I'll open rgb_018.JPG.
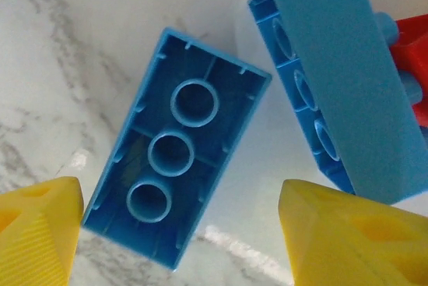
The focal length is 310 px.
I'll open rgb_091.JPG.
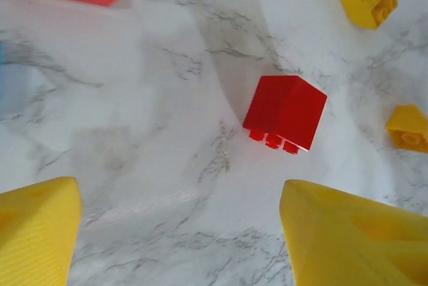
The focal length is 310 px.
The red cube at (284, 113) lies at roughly 7 in from the camera.
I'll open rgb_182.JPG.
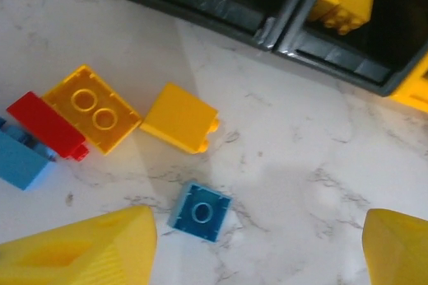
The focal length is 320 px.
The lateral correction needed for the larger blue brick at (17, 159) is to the left.
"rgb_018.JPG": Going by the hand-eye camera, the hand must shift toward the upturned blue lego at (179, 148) up.
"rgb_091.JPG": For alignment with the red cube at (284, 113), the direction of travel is right.
